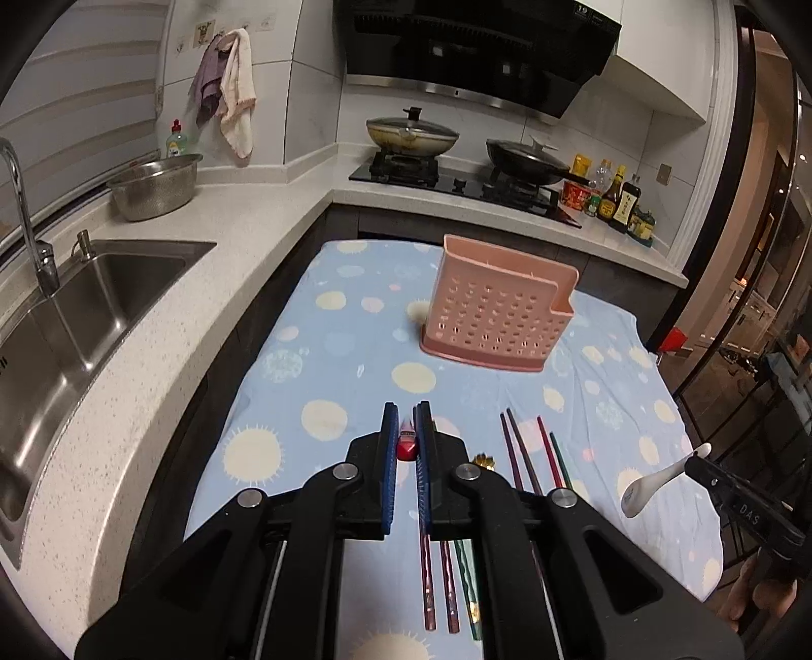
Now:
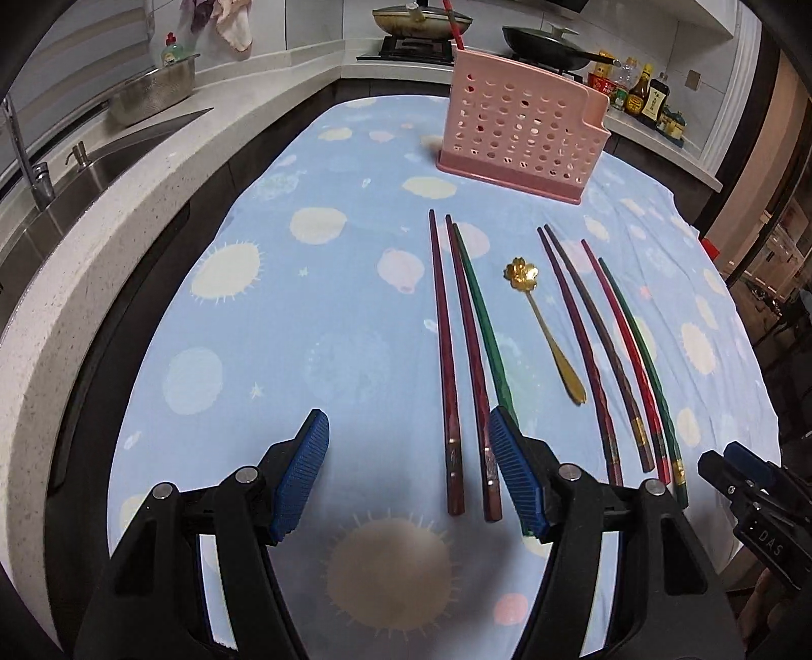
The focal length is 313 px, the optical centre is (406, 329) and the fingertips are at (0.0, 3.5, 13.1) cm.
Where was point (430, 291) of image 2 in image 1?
[413, 488]
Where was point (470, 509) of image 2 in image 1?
[440, 627]
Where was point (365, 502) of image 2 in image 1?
[370, 623]
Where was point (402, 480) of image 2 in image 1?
[396, 612]
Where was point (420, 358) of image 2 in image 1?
[407, 537]
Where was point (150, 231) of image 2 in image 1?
[180, 408]
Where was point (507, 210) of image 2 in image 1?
[477, 397]
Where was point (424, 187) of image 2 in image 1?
[409, 377]
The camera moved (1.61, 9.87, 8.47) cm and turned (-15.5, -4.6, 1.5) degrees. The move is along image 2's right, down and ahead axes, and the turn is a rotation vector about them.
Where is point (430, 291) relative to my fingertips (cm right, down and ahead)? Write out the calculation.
In image 1: (413, 488)
Lens distortion: too large to triangulate
Depth by eye ≈ 21.5 cm
Right of the camera = (x − centre x) × depth ÷ focal length = (430 − 406) × 21.5 ÷ 313 = 1.6 cm
Down from the camera = (y − centre y) × depth ÷ focal length = (291 − 329) × 21.5 ÷ 313 = -2.6 cm
From the fingertips = (right, down, depth) − fingertips = (1.6, -2.6, 21.5) − (0.0, 3.5, 13.1) = (1.6, -6.1, 8.4) cm
Between the fingers? no
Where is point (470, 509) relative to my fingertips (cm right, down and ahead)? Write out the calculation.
In image 1: (440, 627)
Lens distortion: too large to triangulate
Depth by eye ≈ 13.7 cm
Right of the camera ≈ 3.2 cm
Down from the camera ≈ 9.1 cm
From the fingertips = (right, down, depth) − fingertips = (3.2, 9.1, 13.7) − (0.0, 3.5, 13.1) = (3.2, 5.6, 0.6) cm
Between the fingers? no
